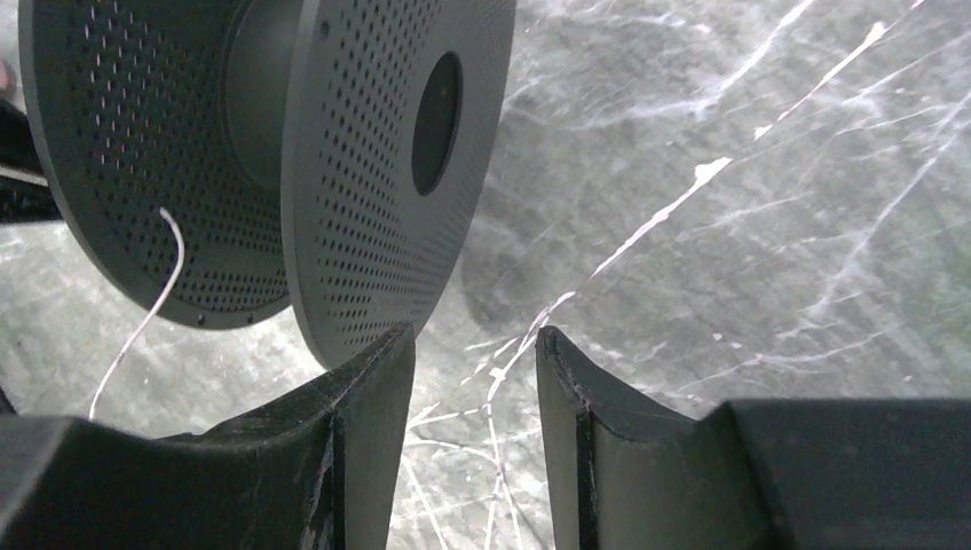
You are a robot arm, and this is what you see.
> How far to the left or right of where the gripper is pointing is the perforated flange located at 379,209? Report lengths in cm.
2.8 cm left.
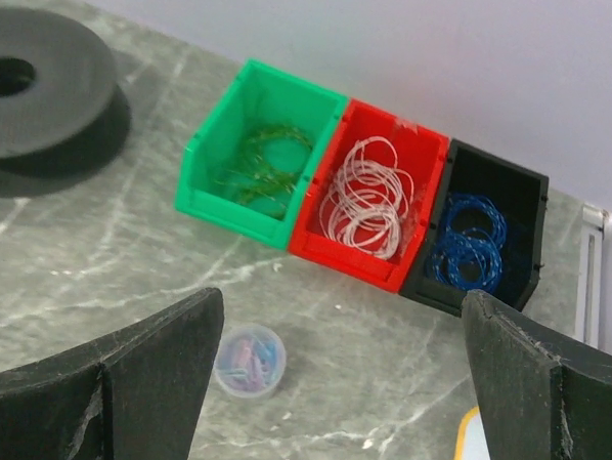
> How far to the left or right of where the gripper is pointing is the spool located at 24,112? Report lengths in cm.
31.2 cm left.
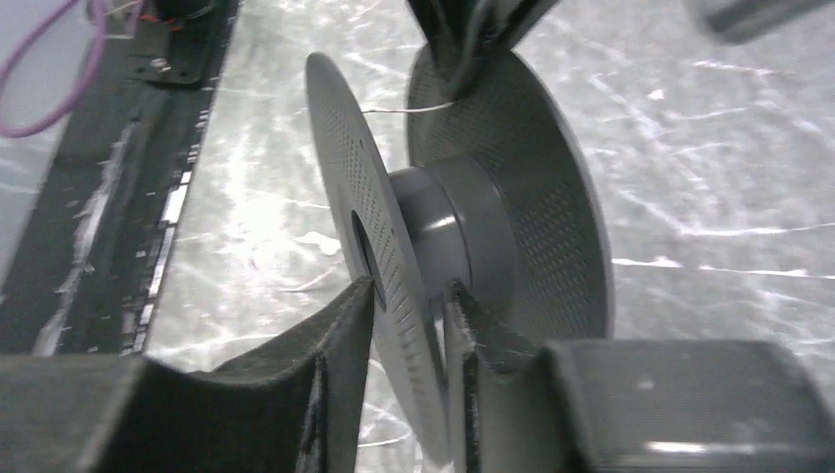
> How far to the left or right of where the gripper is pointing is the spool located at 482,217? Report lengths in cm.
3.2 cm right.
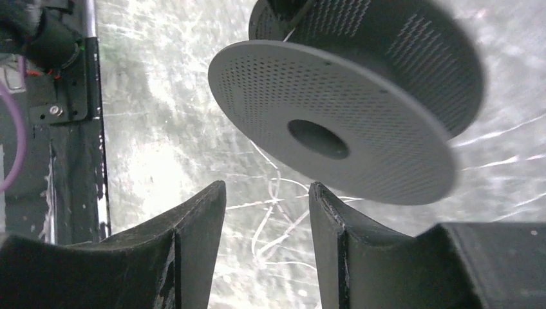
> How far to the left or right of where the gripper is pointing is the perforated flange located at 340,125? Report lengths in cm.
4.5 cm right.
